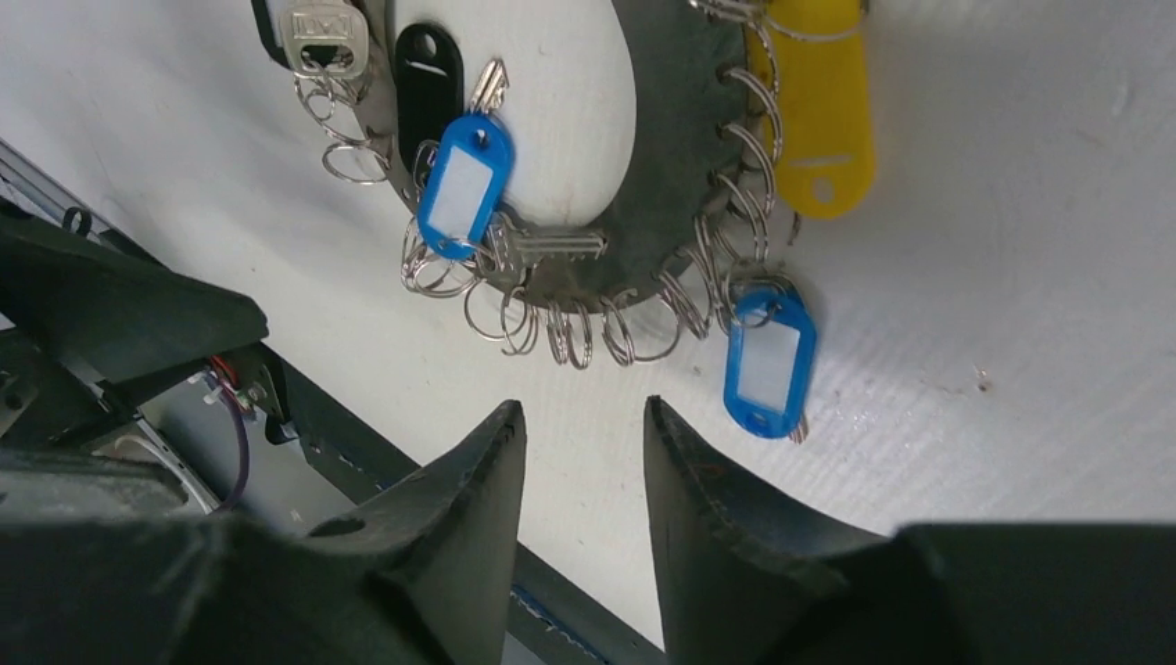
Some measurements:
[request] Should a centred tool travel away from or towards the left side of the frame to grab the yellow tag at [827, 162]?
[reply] away from
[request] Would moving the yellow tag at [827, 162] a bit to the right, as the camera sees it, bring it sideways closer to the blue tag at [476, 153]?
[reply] no
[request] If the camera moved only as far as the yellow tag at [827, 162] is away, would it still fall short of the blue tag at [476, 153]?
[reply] yes
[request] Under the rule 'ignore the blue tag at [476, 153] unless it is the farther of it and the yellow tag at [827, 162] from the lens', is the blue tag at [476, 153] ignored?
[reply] no
